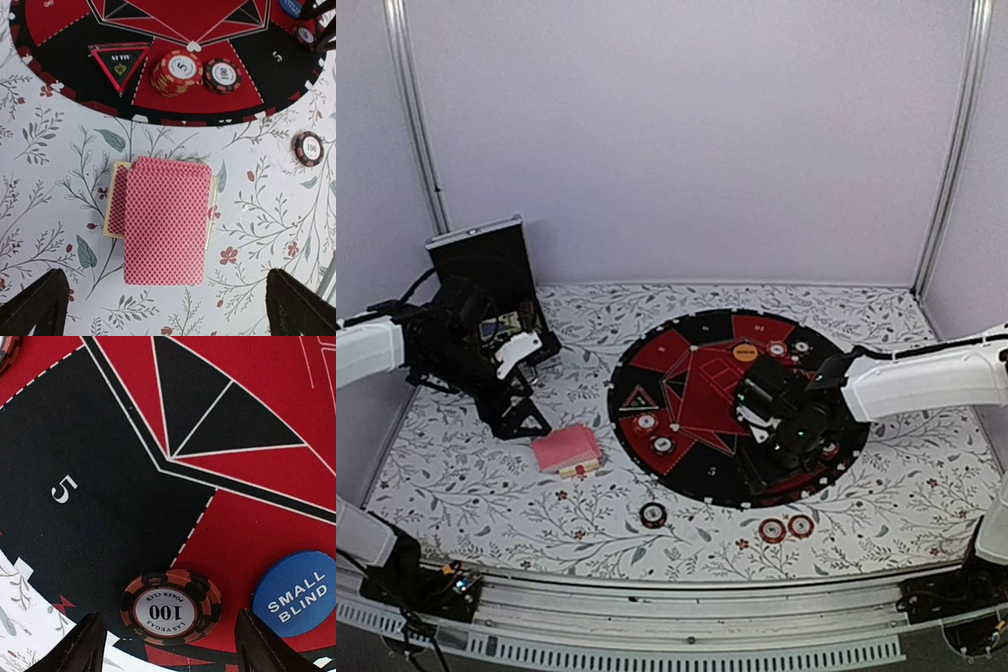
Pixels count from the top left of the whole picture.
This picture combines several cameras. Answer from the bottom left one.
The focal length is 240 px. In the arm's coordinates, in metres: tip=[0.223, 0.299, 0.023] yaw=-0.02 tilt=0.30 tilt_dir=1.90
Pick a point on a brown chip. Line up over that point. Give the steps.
Brown chip: at (171, 607)
Where the gripper would land: (169, 621)
Gap right in the picture ~ 0.001 m
Gap up in the picture ~ 0.007 m
Picture right, in the arm's axes = (cos(yaw), sin(yaw)) = (cos(-0.02), sin(-0.02)) = (1.000, -0.020)
Picture up, in the arm's axes = (-sin(yaw), cos(yaw)) = (0.020, 1.000)
Move = gap right * picture right + gap up * picture up = 0.001 * (1.000, -0.020) + 0.007 * (0.020, 1.000) = (0.001, 0.007) m
New position = tip + move = (0.223, 0.299) + (0.001, 0.007) = (0.224, 0.306) m
Distance to move = sqrt(0.001**2 + 0.007**2) = 0.007 m
Lined up already (within 0.02 m)? 0.007 < 0.02, so yes
